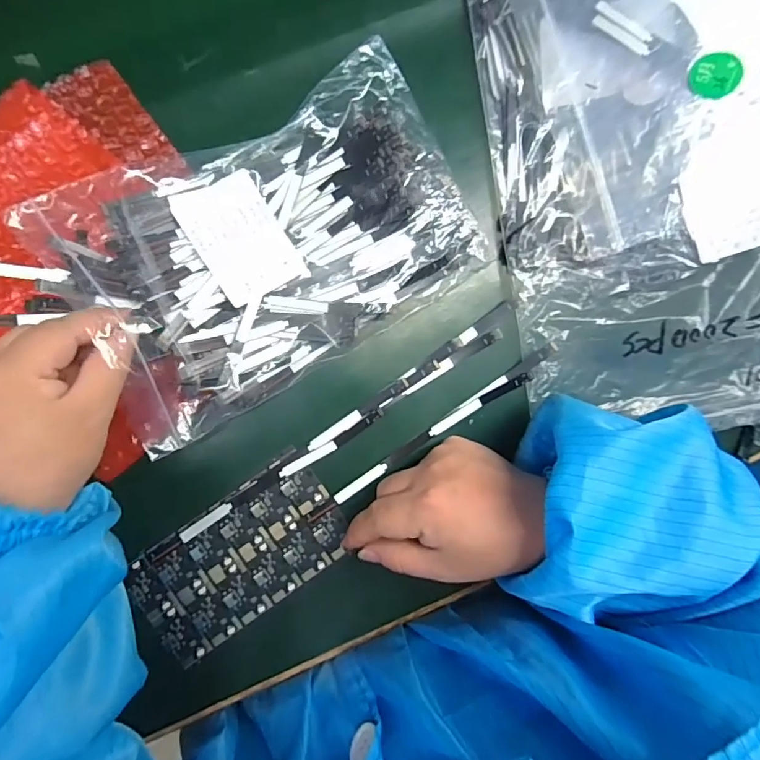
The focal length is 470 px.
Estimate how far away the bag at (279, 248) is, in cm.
26.6
